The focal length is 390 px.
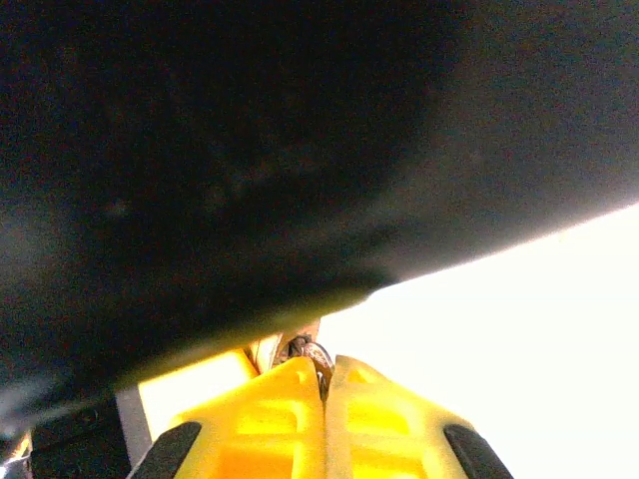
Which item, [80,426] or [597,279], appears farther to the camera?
[80,426]

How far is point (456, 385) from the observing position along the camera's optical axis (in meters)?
0.118

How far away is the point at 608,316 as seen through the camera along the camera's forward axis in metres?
0.060

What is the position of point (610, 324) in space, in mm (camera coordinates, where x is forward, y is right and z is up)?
(60, 46, -13)

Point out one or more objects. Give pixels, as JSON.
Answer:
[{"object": "key", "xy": [308, 352]}]

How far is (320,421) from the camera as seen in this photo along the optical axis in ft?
0.211

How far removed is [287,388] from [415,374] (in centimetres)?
8.9

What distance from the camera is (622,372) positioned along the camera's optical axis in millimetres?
61

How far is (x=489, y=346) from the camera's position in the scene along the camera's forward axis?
0.094 metres

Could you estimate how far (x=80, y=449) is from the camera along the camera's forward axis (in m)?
0.135

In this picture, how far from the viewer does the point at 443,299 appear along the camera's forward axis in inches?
4.32

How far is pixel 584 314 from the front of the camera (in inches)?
2.52

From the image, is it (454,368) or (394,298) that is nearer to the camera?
(454,368)

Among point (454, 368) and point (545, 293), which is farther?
point (454, 368)

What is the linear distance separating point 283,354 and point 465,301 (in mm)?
51

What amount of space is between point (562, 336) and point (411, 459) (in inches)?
1.43

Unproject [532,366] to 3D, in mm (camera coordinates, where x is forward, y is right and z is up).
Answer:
(81, 45, -27)

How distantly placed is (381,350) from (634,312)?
0.134 m
